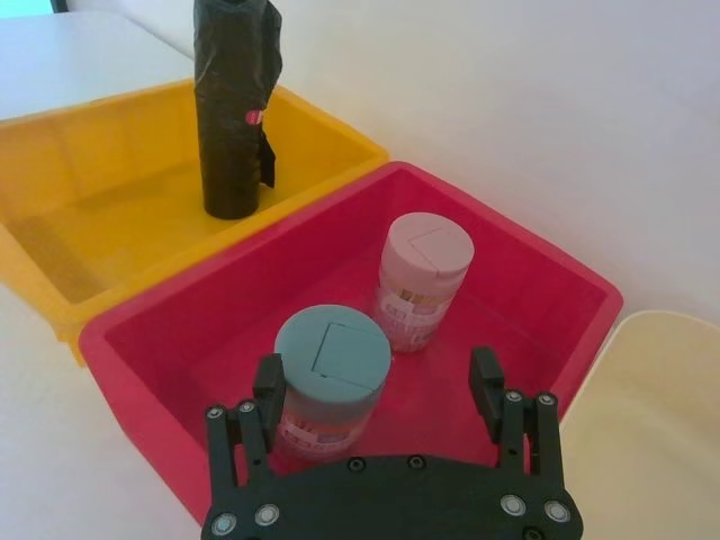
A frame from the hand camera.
(1) Give the depth of pixel (698, 161) relative to the camera. Measure in inches. No need to be exact.
Solution: 11
(2) how far is pixel (650, 357) from the red bin located at (528, 281) in real life
Measure in inches. No need to be exact.
Solution: 3
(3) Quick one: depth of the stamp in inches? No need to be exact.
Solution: Not visible
(4) Between pixel (257, 82) and the blue-lidded jar, which is further from where the shot was taken?
Solution: pixel (257, 82)
(5) Which is nearest the camera out of the pink-lidded jar and pixel (354, 88)?
Solution: pink-lidded jar
(6) Which object lies further away from the lens, pixel (552, 335) or pixel (434, 71)?
Solution: pixel (434, 71)
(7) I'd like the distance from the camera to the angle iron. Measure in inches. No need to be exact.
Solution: Not in view
